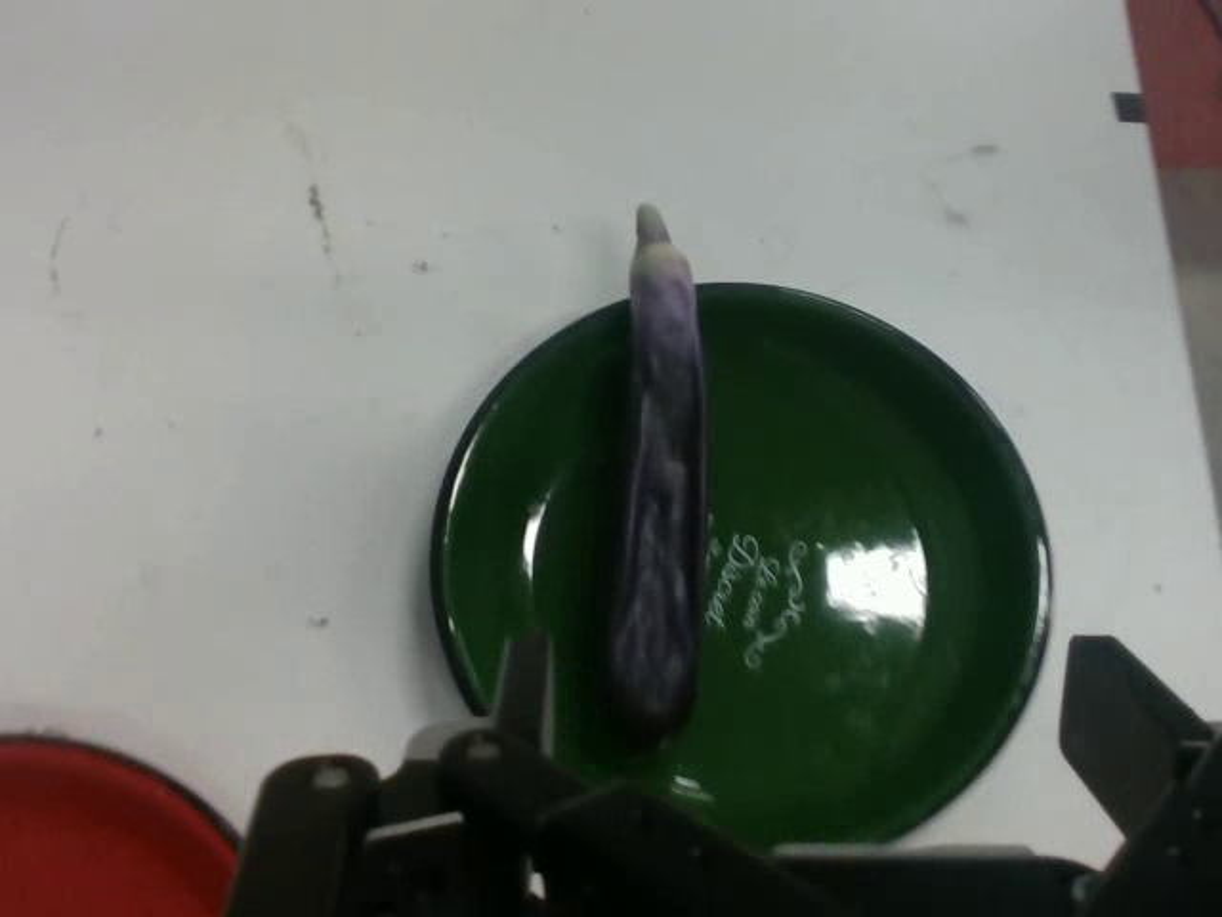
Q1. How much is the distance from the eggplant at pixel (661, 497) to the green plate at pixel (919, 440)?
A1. About 0.114 metres.

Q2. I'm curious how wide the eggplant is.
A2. About 0.027 metres.

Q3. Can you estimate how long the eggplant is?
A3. About 0.178 metres.

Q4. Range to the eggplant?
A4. About 0.410 metres.

